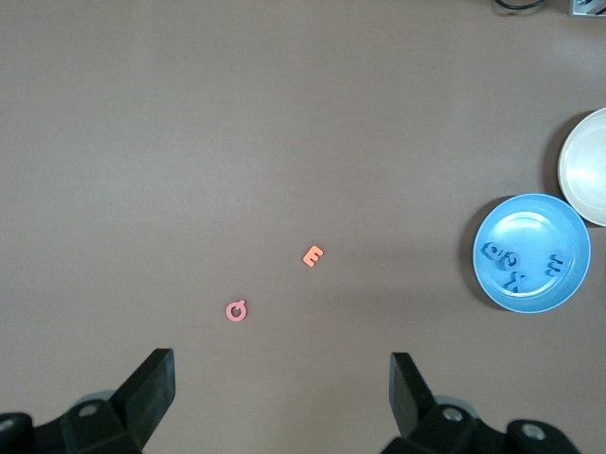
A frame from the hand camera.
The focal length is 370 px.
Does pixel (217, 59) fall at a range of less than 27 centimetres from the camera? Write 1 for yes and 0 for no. 0
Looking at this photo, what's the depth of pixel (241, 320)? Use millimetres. ~614 millimetres.
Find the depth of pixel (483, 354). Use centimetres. ~63.0 centimetres.
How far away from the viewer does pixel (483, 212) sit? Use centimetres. ~61.6 centimetres.
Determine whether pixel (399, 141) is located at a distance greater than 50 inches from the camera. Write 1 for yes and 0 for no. 0
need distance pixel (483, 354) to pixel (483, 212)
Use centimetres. ~24.5 centimetres.
